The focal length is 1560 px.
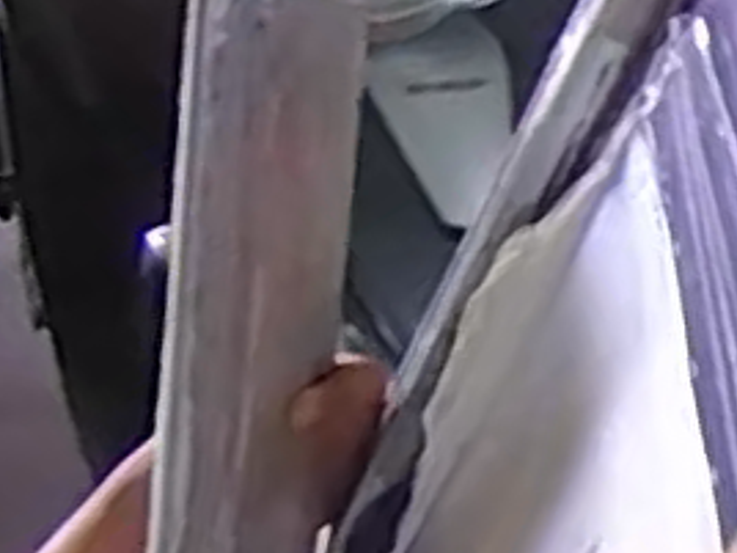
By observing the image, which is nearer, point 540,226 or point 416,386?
point 540,226

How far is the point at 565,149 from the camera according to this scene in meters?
0.573

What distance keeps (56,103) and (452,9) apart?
0.877 metres

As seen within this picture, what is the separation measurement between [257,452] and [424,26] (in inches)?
24.73

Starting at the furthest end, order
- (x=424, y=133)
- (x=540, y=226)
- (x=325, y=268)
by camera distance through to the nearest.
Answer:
(x=424, y=133) > (x=325, y=268) > (x=540, y=226)

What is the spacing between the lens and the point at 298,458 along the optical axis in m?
0.645

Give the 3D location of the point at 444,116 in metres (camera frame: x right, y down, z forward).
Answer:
(0.057, -0.119, 1.165)

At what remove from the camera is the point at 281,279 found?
1.991ft

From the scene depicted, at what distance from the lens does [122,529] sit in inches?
25.43

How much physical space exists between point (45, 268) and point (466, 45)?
3.201 feet

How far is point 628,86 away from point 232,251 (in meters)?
0.154

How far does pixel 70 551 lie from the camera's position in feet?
2.102

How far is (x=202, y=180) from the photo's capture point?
55.5 cm

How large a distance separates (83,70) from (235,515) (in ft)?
4.534

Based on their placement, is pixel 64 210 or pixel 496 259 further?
pixel 64 210

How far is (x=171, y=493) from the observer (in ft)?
1.887

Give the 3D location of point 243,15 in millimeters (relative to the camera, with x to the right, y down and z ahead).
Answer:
(-44, -92, 559)

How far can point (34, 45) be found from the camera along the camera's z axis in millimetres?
1908

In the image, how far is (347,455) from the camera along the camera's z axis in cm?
67.1

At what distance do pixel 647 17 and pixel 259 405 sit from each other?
209 mm

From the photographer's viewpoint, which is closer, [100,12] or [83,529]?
[83,529]

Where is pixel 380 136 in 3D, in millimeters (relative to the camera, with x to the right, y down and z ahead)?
(10, -105, 1177)

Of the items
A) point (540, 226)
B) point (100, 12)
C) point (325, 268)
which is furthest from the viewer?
point (100, 12)
